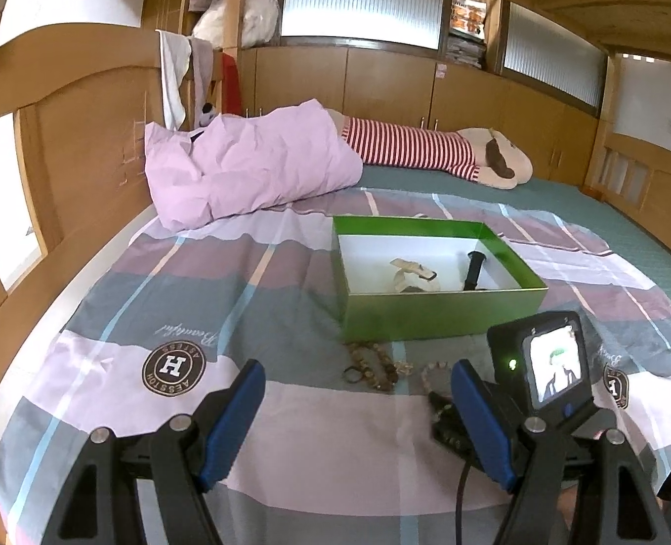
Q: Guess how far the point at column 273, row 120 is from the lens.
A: 728 mm.
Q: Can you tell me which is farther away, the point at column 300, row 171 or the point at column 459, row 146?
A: The point at column 459, row 146.
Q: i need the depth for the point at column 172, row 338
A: 333 mm.
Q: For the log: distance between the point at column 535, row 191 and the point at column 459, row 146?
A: 371 mm.
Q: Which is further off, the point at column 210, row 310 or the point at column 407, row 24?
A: The point at column 407, row 24.
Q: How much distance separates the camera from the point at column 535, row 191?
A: 1012 mm.
